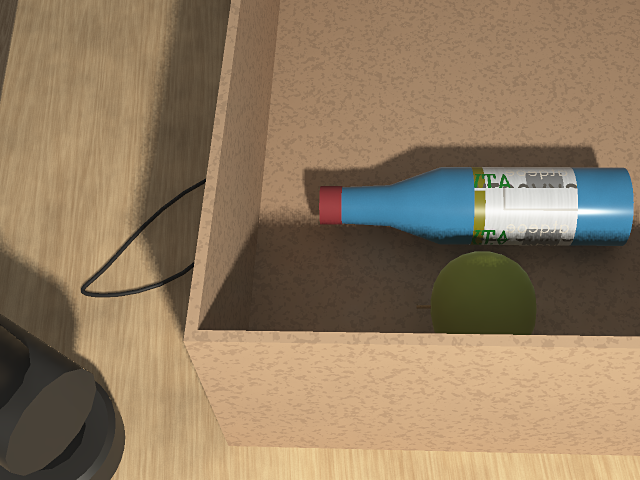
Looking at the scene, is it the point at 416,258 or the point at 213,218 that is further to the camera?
the point at 416,258

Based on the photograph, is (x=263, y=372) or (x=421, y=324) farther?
(x=421, y=324)

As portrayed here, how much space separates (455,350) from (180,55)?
18.57 inches

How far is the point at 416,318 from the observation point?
0.643 meters

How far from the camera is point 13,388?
47.3cm

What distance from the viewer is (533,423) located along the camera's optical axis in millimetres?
539

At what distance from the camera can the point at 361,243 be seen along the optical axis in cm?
68.1

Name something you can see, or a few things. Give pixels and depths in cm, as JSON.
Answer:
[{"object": "bottle", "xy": [495, 206], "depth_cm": 62.8}]

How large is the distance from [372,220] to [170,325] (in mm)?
175

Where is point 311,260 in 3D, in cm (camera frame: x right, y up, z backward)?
(-0.7, -1.6, -67.5)

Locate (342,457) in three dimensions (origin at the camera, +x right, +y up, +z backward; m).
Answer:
(0.016, -0.151, -0.592)

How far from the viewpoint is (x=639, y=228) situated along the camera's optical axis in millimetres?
675

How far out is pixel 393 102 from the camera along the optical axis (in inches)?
29.88

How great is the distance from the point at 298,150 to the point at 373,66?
11.7 cm

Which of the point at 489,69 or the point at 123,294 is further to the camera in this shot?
the point at 489,69

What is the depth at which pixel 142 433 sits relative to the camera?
1.997 feet

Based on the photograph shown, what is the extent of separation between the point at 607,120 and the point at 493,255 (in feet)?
0.741

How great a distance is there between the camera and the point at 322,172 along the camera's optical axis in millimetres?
721
